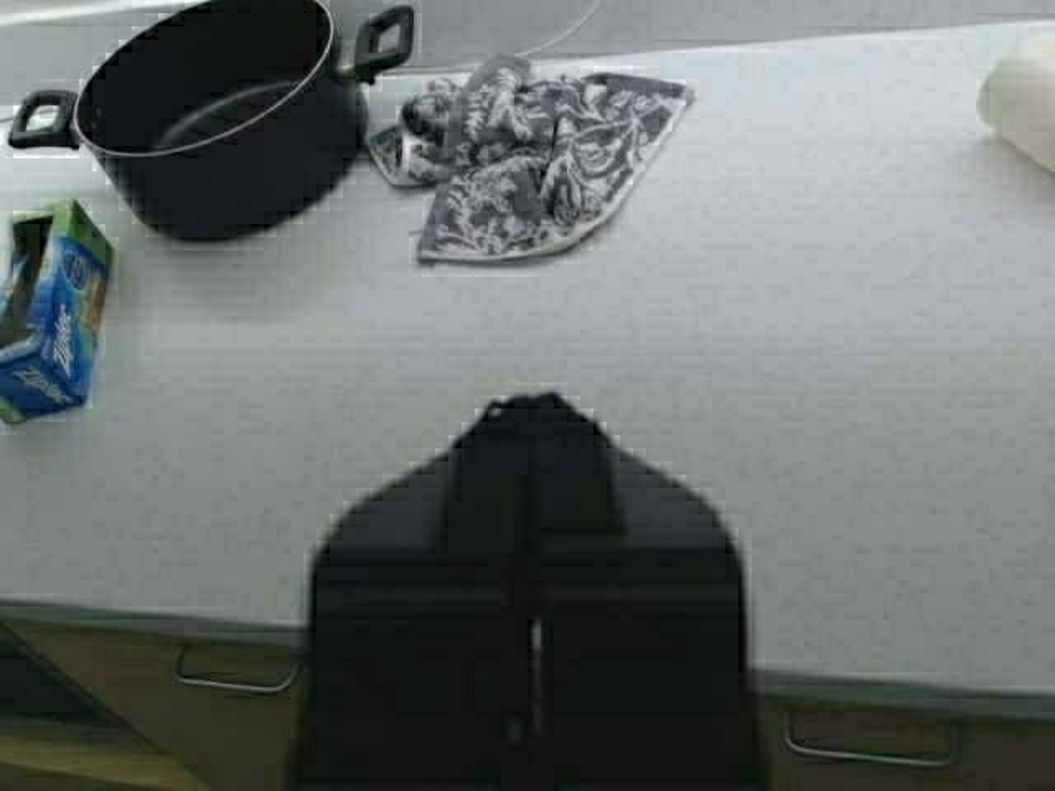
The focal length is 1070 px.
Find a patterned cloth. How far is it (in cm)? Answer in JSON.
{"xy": [536, 163], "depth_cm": 75.2}
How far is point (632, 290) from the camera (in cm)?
70.4
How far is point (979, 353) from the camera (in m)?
0.620
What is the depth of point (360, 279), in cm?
76.4
